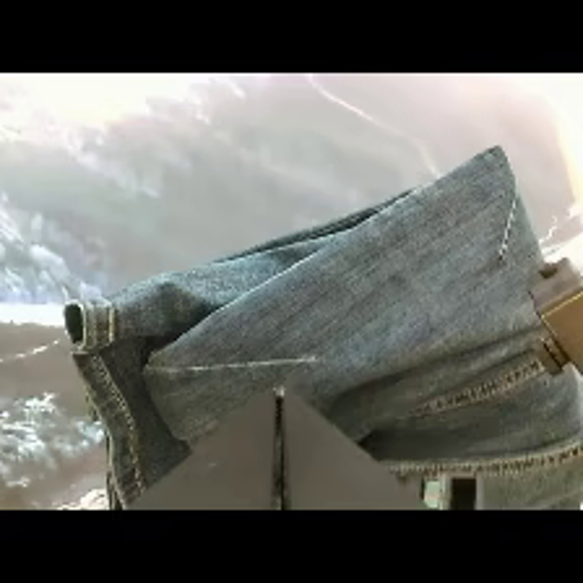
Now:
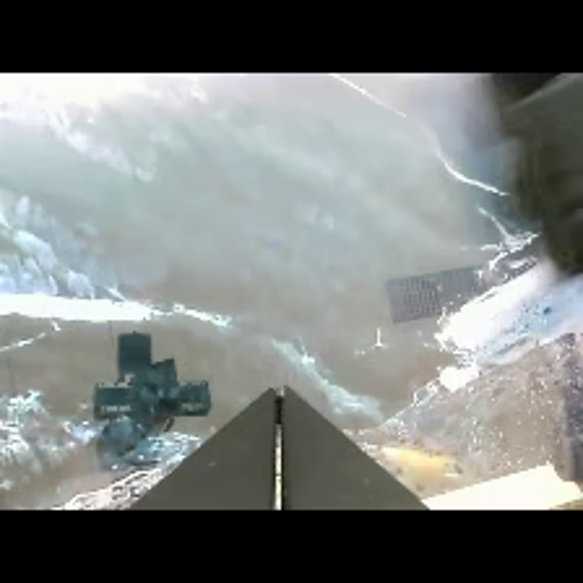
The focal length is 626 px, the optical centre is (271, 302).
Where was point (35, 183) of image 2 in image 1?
[48, 200]
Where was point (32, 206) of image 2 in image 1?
[45, 223]
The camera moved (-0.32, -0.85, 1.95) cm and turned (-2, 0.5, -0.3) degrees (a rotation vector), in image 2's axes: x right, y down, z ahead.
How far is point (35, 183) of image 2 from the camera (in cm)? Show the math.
Match in image 1: (48, 200)
Lens distortion: small
Without the rotation = (48, 200) rotated by (2, -0.5, 0.3) degrees = (41, 176)
Parallax in y = 176 - 183 = -7 px, too small to triangulate
Estimated depth ≈ 43.1 cm
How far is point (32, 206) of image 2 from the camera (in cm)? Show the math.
Match in image 1: (45, 223)
Lens distortion: small
Without the rotation = (45, 223) rotated by (2, -0.5, 0.3) degrees = (38, 199)
Parallax in y = 199 - 206 = -7 px, too small to triangulate
Estimated depth ≈ 42.8 cm
